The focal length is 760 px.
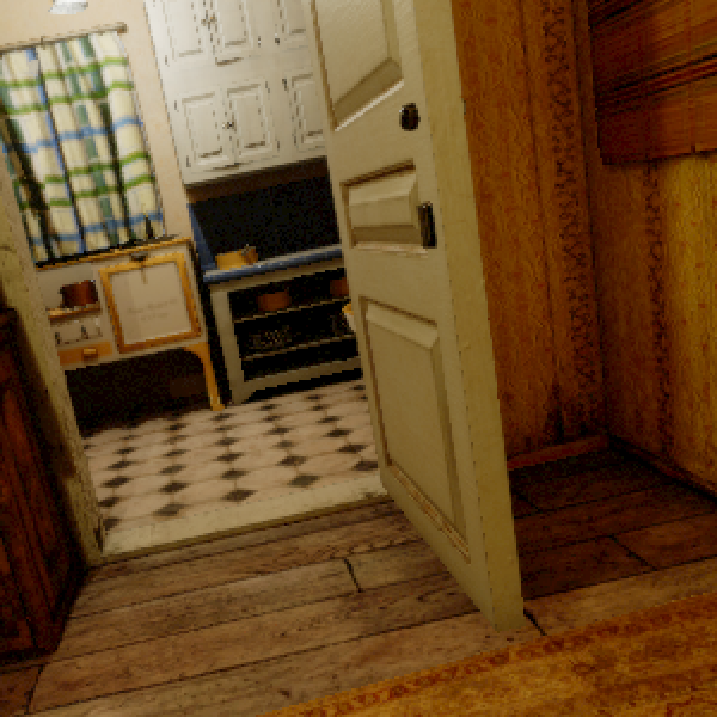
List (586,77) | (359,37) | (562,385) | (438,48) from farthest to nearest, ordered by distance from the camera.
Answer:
(562,385), (586,77), (359,37), (438,48)

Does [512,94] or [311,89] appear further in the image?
[311,89]

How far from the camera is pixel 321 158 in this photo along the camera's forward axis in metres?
4.89

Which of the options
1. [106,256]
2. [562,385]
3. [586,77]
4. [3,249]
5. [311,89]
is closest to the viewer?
[3,249]

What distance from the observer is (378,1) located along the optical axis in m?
1.78

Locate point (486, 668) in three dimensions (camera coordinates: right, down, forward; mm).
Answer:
(278, 705, 1726)

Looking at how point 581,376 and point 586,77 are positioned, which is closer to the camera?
point 586,77

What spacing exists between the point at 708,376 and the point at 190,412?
3.16m

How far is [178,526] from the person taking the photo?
2788 millimetres

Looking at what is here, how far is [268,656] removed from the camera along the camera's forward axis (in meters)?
1.90

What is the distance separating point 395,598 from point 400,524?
498 mm

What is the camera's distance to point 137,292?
174 inches

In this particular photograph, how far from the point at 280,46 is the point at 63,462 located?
3.01 metres

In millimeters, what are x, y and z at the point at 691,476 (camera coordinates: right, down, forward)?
(1018, 385, 2537)

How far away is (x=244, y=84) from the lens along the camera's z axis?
4.55 m

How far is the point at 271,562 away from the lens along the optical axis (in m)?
2.44

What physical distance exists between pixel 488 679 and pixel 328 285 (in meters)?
3.78

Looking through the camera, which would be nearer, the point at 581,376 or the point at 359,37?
the point at 359,37

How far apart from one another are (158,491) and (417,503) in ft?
4.70

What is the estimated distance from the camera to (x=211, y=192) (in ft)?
16.6

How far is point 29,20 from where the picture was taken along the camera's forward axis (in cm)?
466

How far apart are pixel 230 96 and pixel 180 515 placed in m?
2.65

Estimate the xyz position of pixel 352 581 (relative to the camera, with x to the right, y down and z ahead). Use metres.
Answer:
(-0.03, 0.67, 2.24)
